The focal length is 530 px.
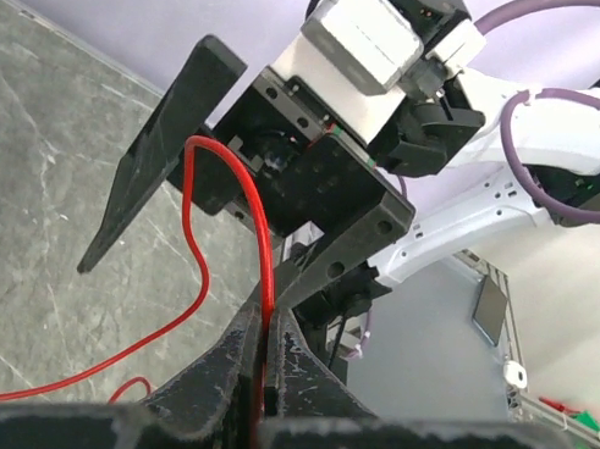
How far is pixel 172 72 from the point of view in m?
0.799

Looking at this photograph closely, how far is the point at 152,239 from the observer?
0.629m

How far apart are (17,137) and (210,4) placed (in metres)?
0.307

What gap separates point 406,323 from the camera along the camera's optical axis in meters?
0.857

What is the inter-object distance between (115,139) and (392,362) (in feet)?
1.652

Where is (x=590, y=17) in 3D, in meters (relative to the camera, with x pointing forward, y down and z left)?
(0.703, -0.269, -0.378)

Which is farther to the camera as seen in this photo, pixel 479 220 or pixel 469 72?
pixel 479 220

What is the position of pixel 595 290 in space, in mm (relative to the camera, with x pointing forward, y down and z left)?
(1454, 185, -815)

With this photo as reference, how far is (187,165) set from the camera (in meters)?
0.254

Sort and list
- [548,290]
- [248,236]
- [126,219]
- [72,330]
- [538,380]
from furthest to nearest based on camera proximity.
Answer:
[538,380] > [548,290] > [248,236] > [72,330] > [126,219]

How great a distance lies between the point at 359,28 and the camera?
8.04 inches

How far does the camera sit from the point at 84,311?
20.84 inches

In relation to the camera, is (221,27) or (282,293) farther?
(221,27)

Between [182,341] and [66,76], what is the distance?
37.1 centimetres

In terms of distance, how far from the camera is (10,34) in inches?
25.66

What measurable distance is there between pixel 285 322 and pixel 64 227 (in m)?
0.505

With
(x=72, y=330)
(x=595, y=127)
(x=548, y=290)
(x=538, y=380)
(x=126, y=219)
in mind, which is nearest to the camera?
(x=126, y=219)

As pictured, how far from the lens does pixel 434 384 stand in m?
0.822

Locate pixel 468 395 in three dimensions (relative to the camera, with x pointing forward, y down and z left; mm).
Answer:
(866, 286, -280)

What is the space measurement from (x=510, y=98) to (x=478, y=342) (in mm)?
669

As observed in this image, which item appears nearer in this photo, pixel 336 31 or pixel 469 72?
pixel 336 31

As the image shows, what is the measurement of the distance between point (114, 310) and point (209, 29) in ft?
1.368

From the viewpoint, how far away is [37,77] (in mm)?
643
